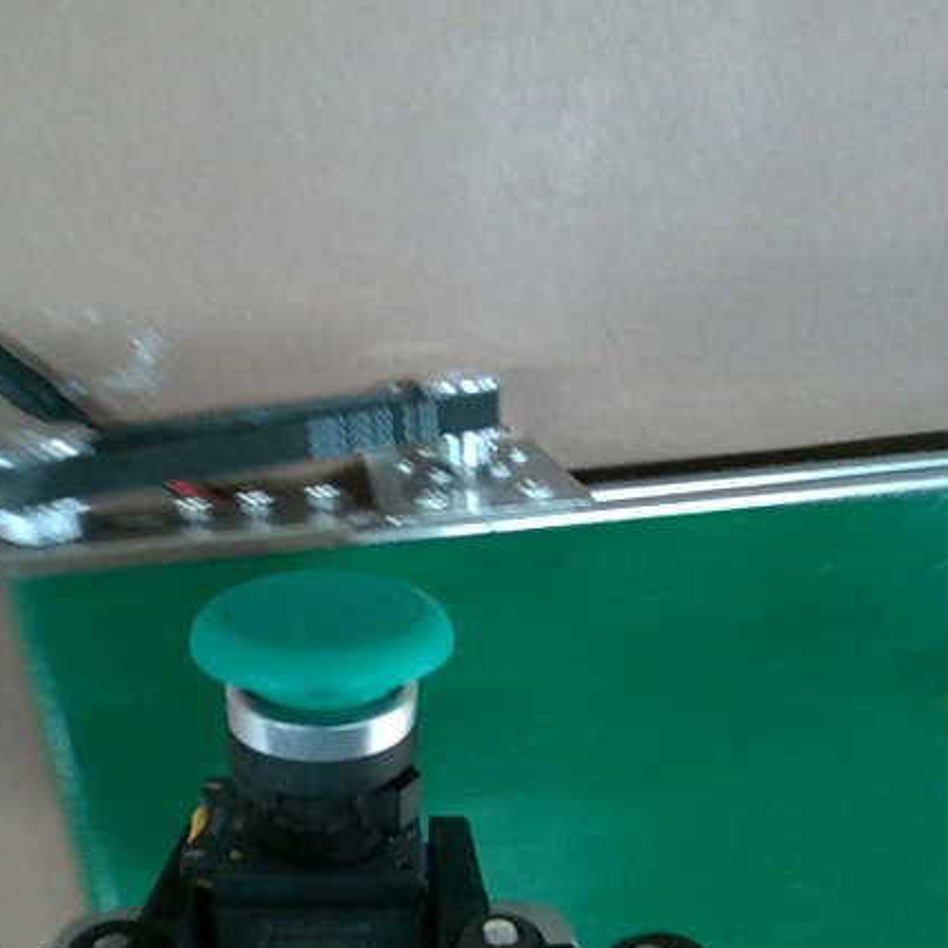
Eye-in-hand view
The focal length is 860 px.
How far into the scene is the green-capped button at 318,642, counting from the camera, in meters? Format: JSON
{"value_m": 0.126}
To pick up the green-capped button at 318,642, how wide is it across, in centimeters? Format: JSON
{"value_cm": 3.9}
